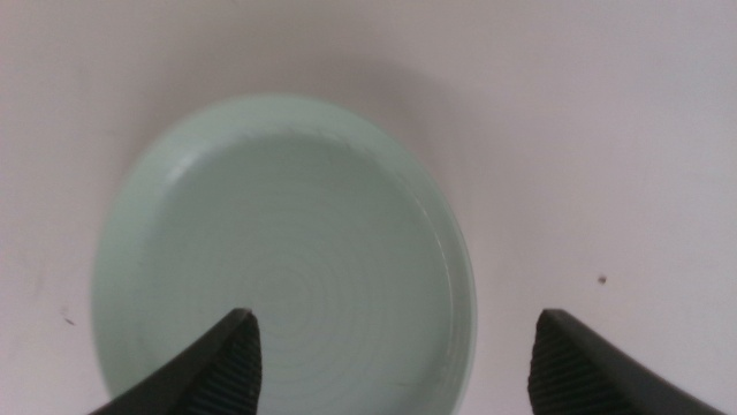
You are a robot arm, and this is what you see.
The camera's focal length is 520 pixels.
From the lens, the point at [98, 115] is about 28.6 centimetres away.
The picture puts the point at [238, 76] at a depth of 26.9 centimetres.
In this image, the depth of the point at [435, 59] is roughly 25.1 centimetres.
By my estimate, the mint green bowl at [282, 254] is 25.4 centimetres from the camera.
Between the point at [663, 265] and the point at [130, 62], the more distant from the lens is the point at [130, 62].
